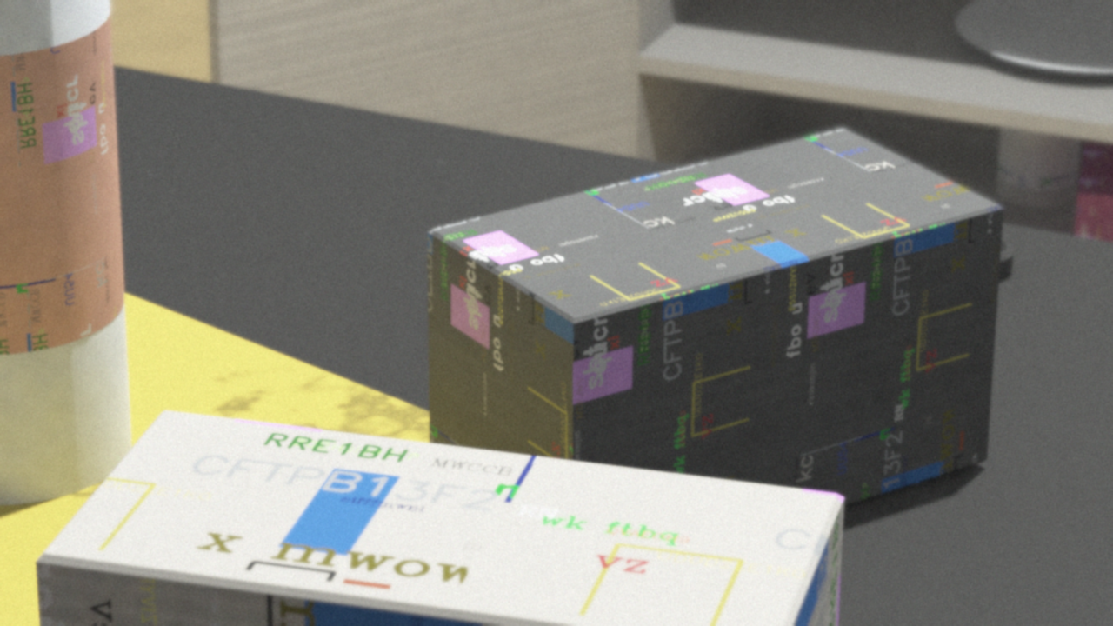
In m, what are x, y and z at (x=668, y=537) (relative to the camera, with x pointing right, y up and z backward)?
(0.013, -0.026, -0.384)

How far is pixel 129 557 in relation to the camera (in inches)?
14.90

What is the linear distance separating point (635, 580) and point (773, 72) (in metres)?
2.110

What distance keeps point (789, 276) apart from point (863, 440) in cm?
5.4

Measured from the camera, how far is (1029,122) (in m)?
2.399

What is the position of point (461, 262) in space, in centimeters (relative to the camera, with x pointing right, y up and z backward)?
(-2.2, 1.2, -78.8)

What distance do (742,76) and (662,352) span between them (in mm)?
1719

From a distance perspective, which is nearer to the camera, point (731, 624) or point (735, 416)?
point (731, 624)

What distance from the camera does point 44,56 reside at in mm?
776

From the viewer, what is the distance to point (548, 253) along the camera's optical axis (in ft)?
2.574

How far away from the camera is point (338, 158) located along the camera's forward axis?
1.030m

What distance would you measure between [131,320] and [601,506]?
0.540 metres

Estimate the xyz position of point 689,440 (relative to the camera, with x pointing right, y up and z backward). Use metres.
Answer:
(0.031, -0.030, -0.783)

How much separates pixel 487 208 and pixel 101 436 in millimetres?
202

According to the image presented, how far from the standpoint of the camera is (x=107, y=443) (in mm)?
828

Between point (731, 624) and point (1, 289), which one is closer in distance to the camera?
point (731, 624)

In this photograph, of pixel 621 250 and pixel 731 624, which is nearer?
pixel 731 624

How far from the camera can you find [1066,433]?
86.0 cm

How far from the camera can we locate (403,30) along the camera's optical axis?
237.4cm

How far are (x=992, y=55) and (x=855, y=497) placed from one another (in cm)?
172.1

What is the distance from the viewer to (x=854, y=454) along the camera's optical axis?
0.815 meters
